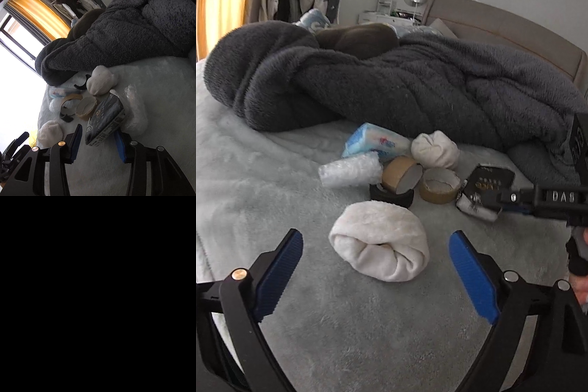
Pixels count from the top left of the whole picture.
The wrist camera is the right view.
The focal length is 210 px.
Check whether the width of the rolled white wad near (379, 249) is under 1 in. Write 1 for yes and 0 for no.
0

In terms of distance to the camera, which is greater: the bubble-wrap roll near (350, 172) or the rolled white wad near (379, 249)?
The bubble-wrap roll.

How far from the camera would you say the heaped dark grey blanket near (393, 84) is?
12.3 in.

